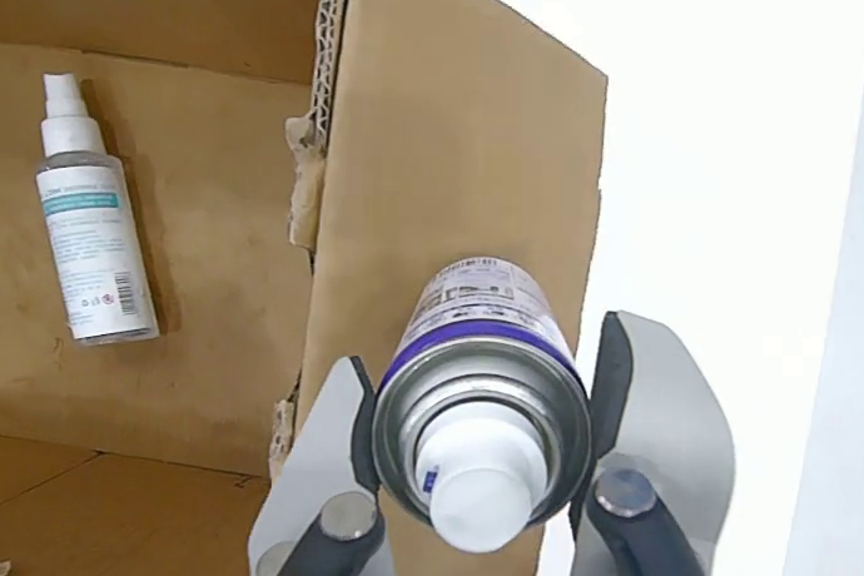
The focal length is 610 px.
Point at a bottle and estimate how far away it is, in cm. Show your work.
Pixel: (85, 199)
Endpoints: (56, 74), (117, 340)
Apparent size = sqrt((117 - 56)**2 + (340 - 74)**2) = 273 px
True size ~ 13.6 cm
Distance from the camera = focal length * true size / apparent size = 610 * 13.6 / 273 = 30.4 cm
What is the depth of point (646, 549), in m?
0.080
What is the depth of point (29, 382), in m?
0.341
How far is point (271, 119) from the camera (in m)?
0.331
